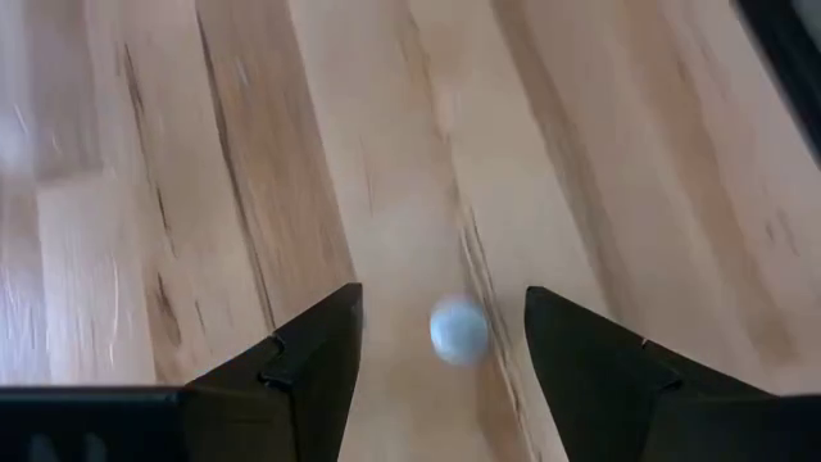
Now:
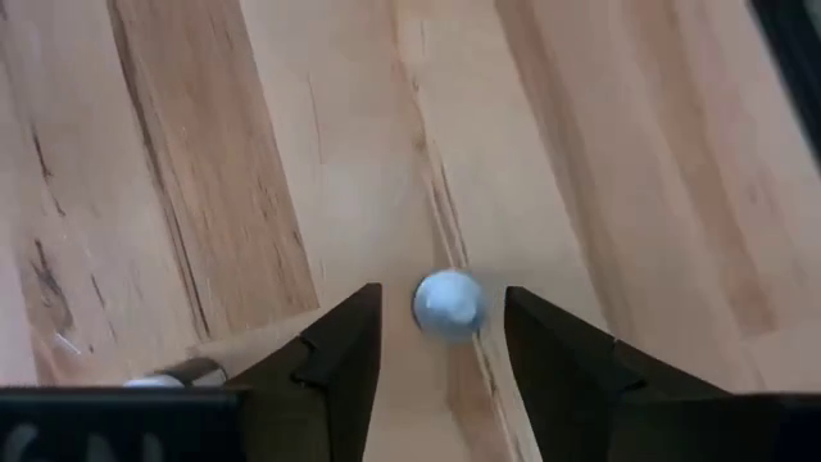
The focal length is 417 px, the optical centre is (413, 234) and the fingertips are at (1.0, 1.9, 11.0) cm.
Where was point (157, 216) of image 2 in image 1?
[243, 254]
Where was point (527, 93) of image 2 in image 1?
[547, 144]
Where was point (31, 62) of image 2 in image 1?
[158, 138]
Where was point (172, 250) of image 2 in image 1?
[254, 282]
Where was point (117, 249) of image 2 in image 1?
[214, 282]
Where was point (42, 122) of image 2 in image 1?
[164, 185]
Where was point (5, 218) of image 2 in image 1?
[138, 260]
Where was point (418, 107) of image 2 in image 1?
[452, 163]
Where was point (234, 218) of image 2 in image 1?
[301, 257]
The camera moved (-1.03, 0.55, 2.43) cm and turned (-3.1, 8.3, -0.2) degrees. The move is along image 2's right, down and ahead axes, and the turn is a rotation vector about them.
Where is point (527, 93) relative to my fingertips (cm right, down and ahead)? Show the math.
Same point in image 1: (547, 144)
Lens distortion: small
Corrected for the turn = (547, 144) rotated by (3.1, -8.3, 0.2) degrees = (484, 124)
Shift in x = 484 - 527 = -43 px
Pixels from centre = 484 - 413 = 71 px
Depth = (focal length * move right - pixels from centre * move ahead) / shift = (417 * (-1.03) - 71 * 2.43) / (-43) = (-429.51 - 172.53) / (-43) = -602.04 / (-43) = 14.0 cm
Right of the camera = (x - centre x) * depth / focal length = (527 - 413) * 14.0 / 417 = 3.8 cm
Down from the camera = (y - centre y) * depth / focal length = (93 - 234) * 14.0 / 417 = -4.7 cm
From the fingertips = (right, down, depth) - fingertips = (3.8, -4.7, 14.0) - (1.0, 1.9, 11.0) = (2.8, -6.6, 3.0) cm
Between the fingers? no
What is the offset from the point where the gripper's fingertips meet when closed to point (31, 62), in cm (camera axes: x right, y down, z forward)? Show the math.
Same point in image 1: (158, 138)
Lens distortion: small
Corrected for the turn = (158, 138) rotated by (3.1, -8.3, 0.2) degrees = (62, 101)
Shift in y = 101 - 62 = 39 px
Pixels from centre = 101 - 234 = -133 px
Depth = (focal length * move down - pixels from centre * move ahead) / shift = (417 * 0.55 - (-133) * 2.43) / 39 = (229.35 - (-323.19)) / 39 = 552.54 / 39 = 14.2 cm
Right of the camera ~ -13.2 cm
Down from the camera ~ -5.9 cm
From the fingertips = (right, down, depth) - fingertips = (-13.2, -5.9, 14.2) - (1.0, 1.9, 11.0) = (-14.2, -7.8, 3.2) cm
Between the fingers? no
